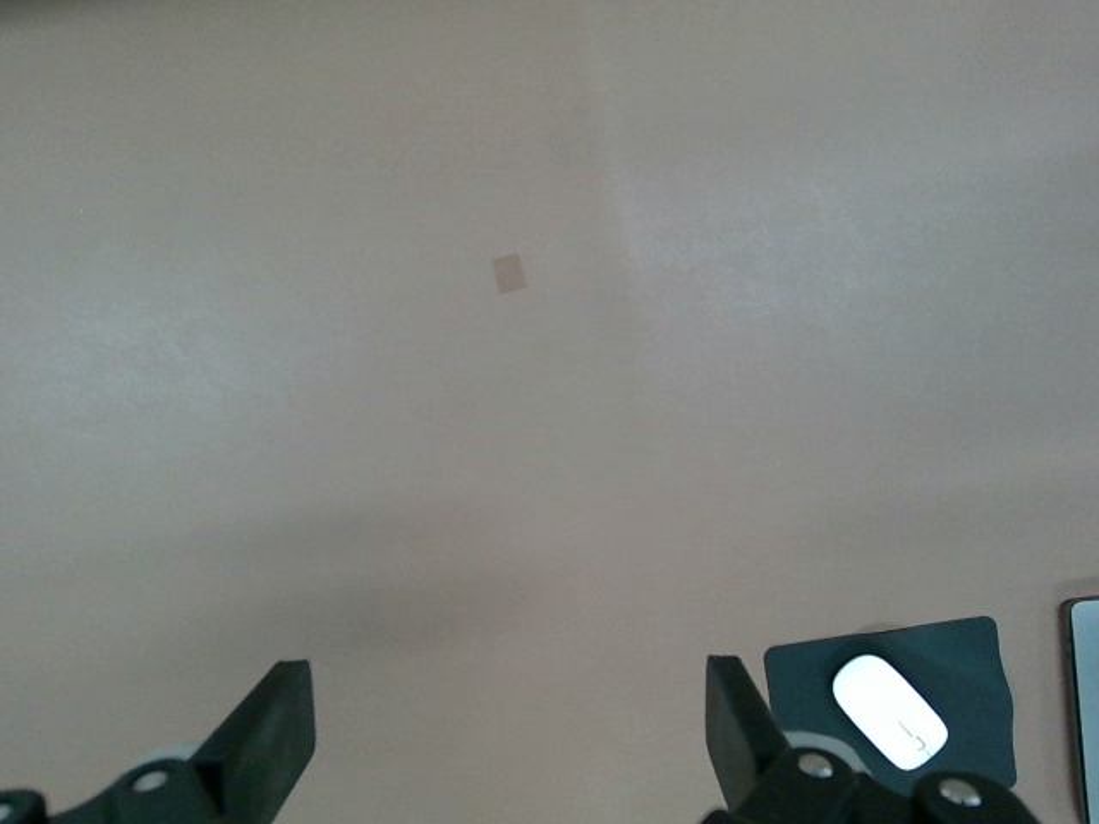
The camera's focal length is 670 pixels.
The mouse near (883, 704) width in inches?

Approx. 2.2in

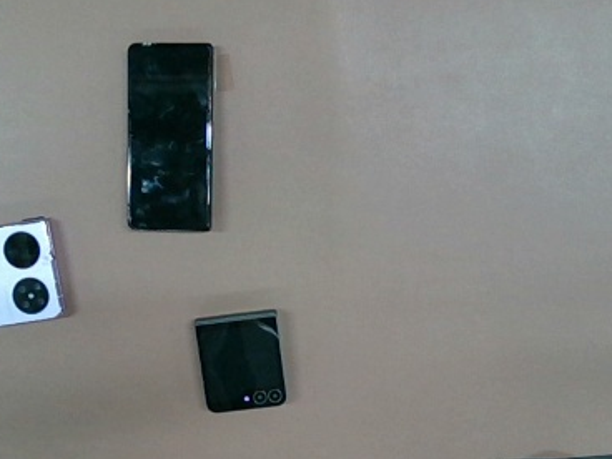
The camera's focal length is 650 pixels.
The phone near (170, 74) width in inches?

Approx. 2.8in

